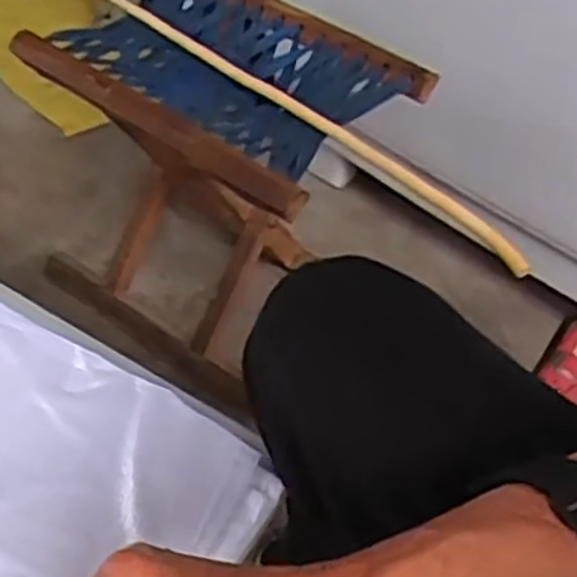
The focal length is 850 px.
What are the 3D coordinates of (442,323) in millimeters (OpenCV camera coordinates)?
(77, 19, 445)

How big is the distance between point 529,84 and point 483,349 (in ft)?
1.16

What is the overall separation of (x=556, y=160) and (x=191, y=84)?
327mm

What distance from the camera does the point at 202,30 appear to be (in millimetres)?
770

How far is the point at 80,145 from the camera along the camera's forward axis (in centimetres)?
106.2

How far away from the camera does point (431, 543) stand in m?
0.31

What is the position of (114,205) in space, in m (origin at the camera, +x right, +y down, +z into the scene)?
(-0.213, -0.099, 1.025)

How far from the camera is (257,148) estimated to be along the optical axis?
0.69 m

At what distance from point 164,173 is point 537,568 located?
0.62m

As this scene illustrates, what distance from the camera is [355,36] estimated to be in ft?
2.49

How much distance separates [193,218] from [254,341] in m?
0.58

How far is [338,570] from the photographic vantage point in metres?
0.31

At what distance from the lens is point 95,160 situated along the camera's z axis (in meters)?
1.05

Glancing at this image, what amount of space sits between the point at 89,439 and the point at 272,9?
43.4 centimetres

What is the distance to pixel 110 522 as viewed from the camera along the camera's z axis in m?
0.50

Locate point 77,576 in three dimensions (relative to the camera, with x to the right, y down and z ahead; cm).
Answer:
(-12.5, 17.0, 48.0)

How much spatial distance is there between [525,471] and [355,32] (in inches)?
19.97

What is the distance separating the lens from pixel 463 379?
427 millimetres
